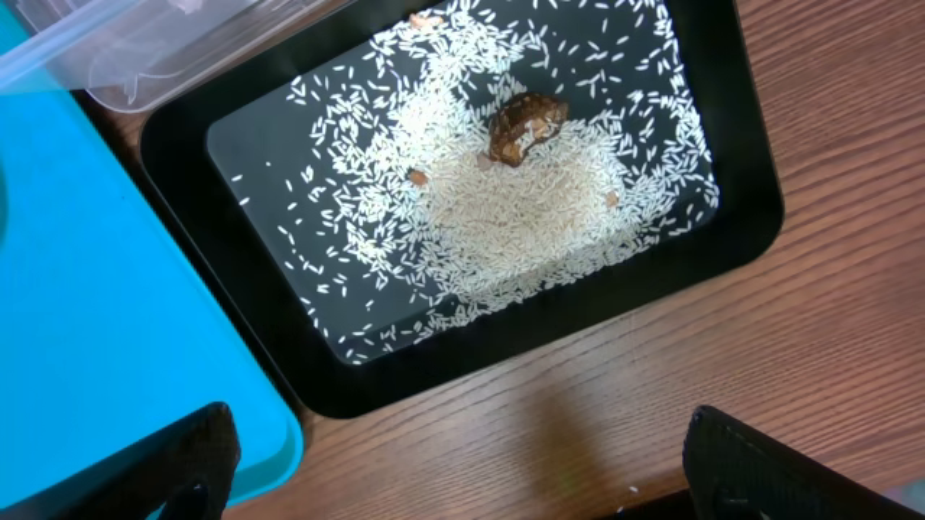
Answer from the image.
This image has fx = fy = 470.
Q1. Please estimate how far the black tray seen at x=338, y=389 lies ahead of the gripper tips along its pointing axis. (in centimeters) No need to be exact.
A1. Close to 15 centimeters.

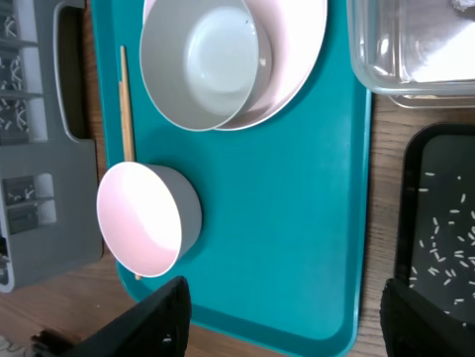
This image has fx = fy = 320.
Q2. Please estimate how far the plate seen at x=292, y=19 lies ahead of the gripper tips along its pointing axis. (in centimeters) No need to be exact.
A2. Close to 22 centimeters.

